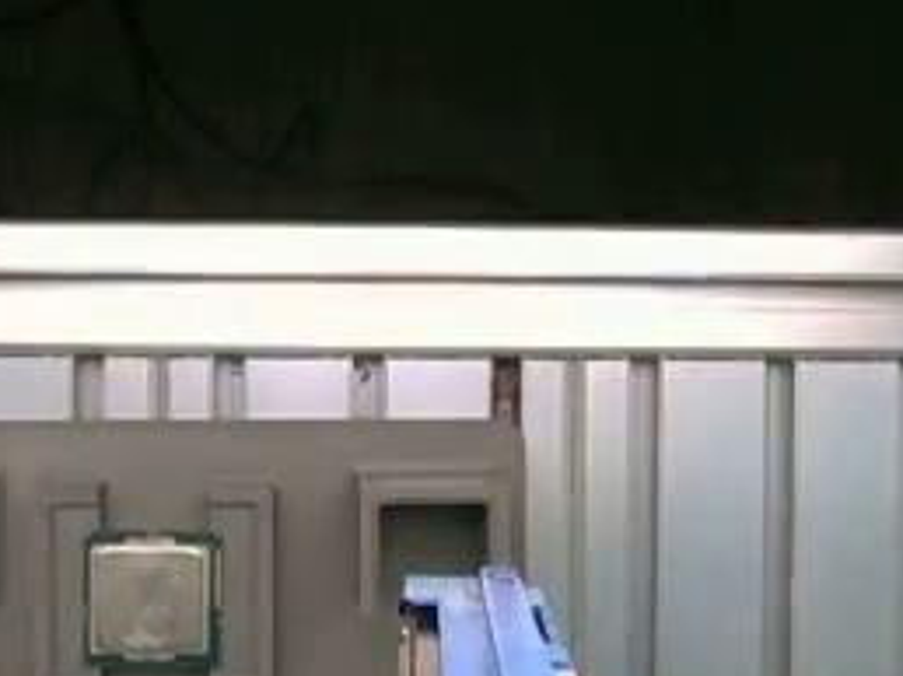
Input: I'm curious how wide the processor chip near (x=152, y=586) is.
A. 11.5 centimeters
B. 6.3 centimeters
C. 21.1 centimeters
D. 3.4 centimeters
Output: D
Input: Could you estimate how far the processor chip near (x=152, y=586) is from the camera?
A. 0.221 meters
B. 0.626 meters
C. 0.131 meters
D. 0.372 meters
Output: D
